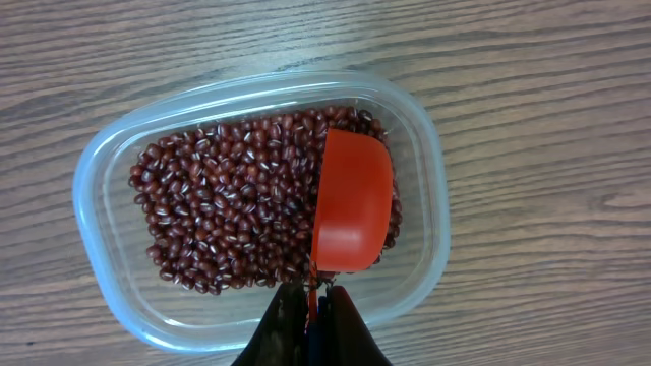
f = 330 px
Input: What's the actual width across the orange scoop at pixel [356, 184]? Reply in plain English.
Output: I'd estimate 1.2 inches.
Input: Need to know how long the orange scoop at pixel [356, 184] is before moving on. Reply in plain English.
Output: Somewhere around 2.2 inches.
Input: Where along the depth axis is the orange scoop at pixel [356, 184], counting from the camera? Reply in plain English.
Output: I'd estimate 5.0 inches.
